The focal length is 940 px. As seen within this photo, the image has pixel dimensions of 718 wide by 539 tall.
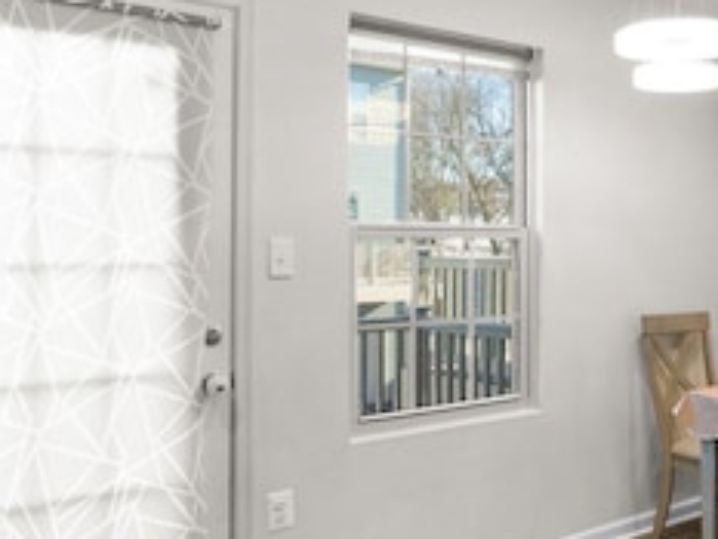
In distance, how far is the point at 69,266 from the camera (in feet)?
9.33

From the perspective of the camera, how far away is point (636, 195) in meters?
4.03

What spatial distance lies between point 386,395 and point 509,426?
544 mm

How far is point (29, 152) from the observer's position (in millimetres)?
2784

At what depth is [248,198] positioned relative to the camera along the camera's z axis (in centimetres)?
308

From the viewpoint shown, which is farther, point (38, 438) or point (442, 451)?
point (442, 451)

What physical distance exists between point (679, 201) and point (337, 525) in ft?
6.98

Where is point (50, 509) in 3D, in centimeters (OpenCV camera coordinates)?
(-82, 66, 285)

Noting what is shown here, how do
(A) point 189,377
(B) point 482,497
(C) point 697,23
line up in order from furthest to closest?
(B) point 482,497 → (A) point 189,377 → (C) point 697,23

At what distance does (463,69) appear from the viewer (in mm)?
3683

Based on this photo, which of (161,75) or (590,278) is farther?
(590,278)

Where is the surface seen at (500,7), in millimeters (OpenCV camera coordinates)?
(564, -1032, 3645)

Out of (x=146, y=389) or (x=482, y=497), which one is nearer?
(x=146, y=389)

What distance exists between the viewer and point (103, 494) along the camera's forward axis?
292 centimetres

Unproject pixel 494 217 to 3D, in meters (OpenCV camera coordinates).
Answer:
(0.56, -0.21, 3.76)

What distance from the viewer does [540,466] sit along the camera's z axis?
3.78 m

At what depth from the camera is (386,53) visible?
3.51m

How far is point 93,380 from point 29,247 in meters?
0.41

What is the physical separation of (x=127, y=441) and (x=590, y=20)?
2.45 metres

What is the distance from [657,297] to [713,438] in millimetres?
933

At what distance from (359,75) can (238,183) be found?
0.68 metres

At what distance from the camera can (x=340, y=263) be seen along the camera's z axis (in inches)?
129

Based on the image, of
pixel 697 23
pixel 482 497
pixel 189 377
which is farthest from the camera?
pixel 482 497
